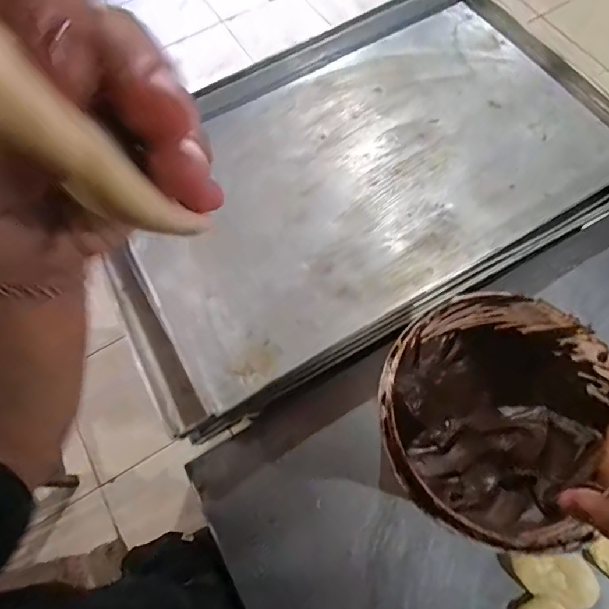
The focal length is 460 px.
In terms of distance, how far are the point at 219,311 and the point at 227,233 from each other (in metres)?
0.103

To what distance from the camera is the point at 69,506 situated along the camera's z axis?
1.375 meters

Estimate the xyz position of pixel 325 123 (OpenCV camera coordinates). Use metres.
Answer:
(0.032, -0.277, 0.694)

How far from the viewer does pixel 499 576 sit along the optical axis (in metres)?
0.494

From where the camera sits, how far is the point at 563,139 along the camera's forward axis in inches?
25.40

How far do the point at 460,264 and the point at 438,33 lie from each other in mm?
424

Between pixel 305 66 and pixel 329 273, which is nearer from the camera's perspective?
pixel 329 273

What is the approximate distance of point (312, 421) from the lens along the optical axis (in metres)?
0.567

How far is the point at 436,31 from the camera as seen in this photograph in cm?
74.3

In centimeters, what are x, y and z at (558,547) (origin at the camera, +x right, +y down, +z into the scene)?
(21.0, 20.1, 37.2)

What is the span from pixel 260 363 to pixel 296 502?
16.6 centimetres

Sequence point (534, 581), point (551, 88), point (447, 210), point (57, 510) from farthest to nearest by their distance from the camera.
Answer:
1. point (57, 510)
2. point (551, 88)
3. point (447, 210)
4. point (534, 581)

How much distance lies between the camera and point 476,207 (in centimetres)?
61.6

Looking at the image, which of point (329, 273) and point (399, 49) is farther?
point (399, 49)

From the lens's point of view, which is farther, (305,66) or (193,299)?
(305,66)

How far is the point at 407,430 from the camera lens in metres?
0.493

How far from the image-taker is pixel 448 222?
610mm

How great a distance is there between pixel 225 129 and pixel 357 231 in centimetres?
27.0

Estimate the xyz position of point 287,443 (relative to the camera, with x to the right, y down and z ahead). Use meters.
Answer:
(-0.021, 0.170, 0.559)

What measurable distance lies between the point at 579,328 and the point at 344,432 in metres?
0.282

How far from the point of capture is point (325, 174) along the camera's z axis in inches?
25.76

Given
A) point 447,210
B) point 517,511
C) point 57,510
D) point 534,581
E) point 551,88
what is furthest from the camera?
point 57,510

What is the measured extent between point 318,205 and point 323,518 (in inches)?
15.59
